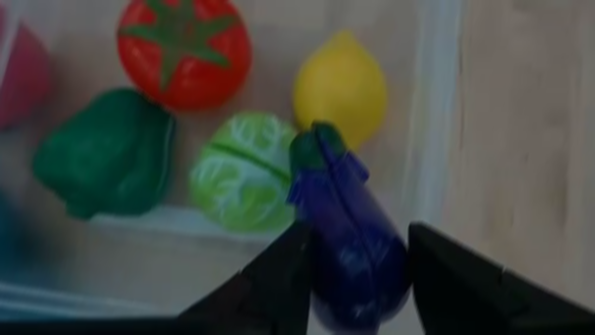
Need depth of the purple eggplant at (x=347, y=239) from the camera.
about 9.3 cm

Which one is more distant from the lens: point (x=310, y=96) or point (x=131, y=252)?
point (x=131, y=252)

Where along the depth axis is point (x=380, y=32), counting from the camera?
about 20.8 cm

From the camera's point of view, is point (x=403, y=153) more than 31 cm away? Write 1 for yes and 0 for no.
0

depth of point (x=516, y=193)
about 19.6 cm

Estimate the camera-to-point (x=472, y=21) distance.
about 21.0 cm

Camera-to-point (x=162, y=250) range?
about 18.7 cm

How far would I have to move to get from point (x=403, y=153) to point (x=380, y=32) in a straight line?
about 6.8 cm

